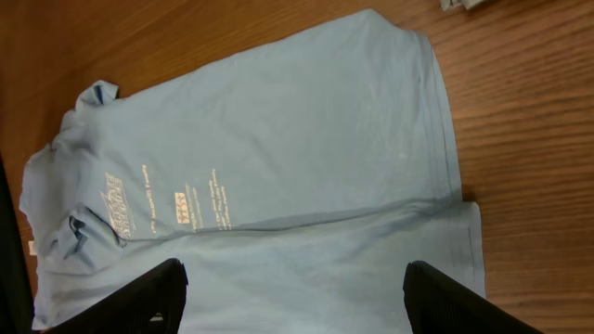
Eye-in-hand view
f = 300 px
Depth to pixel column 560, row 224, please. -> 242 millimeters
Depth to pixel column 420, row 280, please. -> 83 millimeters
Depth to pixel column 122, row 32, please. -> 423 millimeters
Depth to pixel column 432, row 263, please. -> 283 millimeters
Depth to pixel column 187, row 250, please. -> 403 millimeters
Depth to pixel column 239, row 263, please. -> 370 millimeters
